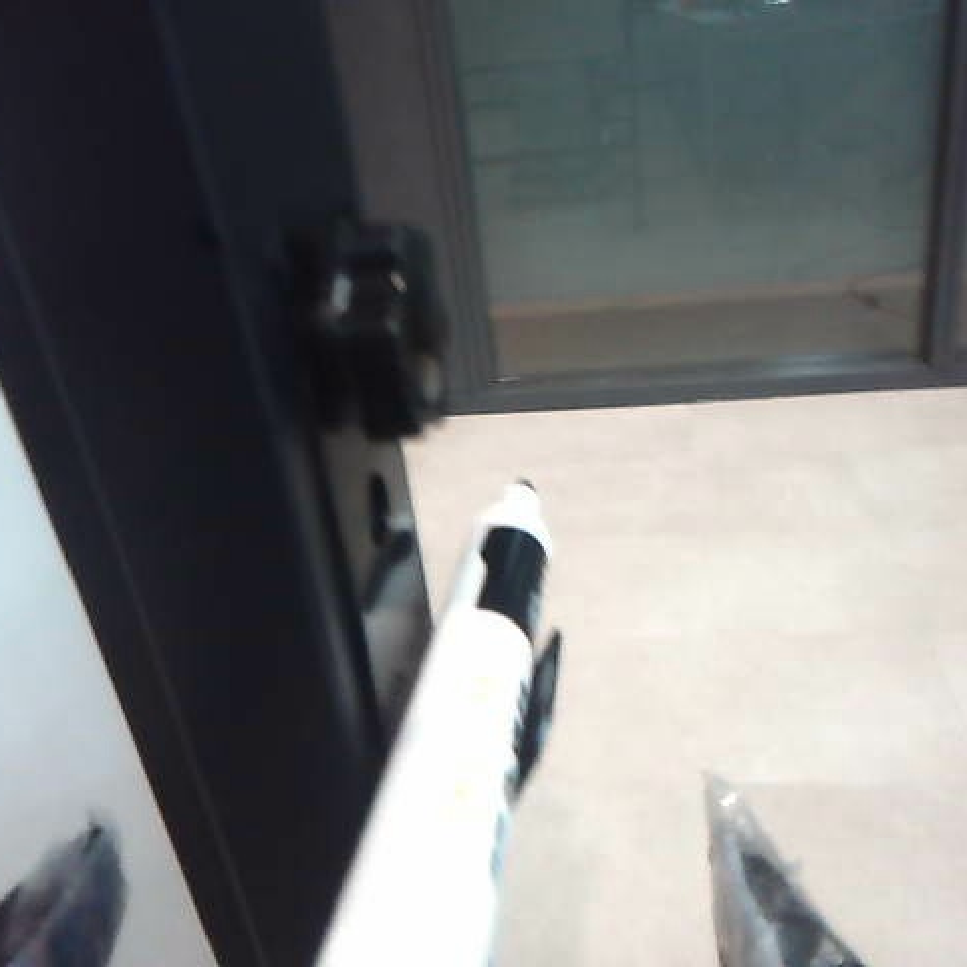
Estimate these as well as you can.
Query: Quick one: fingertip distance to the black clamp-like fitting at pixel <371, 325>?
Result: 0.053 m
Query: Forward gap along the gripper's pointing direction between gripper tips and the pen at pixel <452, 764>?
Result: 0.007 m
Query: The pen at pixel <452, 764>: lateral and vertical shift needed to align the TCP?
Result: 0.004 m right, 0.003 m up
